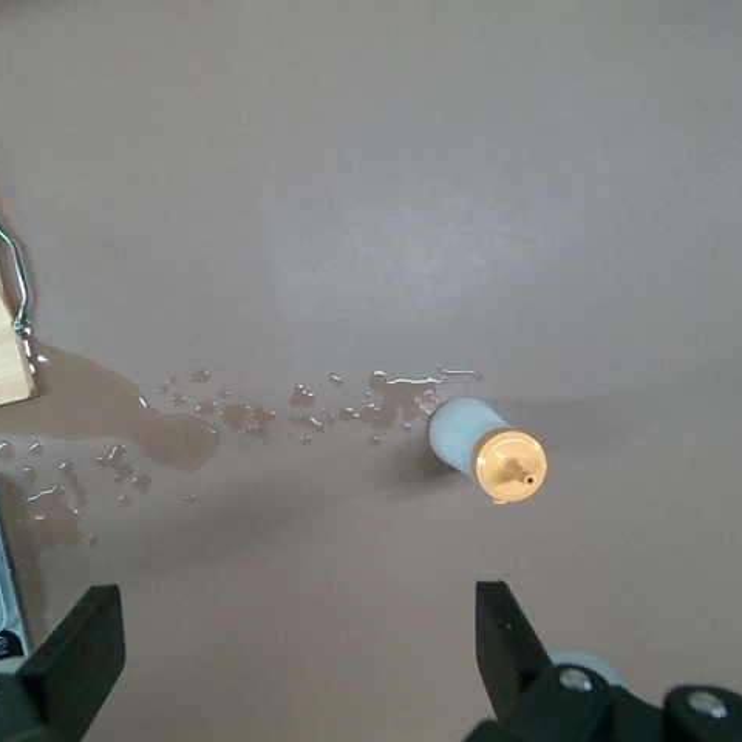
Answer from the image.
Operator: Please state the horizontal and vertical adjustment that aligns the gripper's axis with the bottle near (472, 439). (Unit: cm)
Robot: Right 11.9 centimeters, down 3.0 centimeters.
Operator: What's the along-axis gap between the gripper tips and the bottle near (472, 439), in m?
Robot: Roughly 0.314 meters.
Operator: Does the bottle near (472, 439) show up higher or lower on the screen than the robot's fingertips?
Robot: Higher.
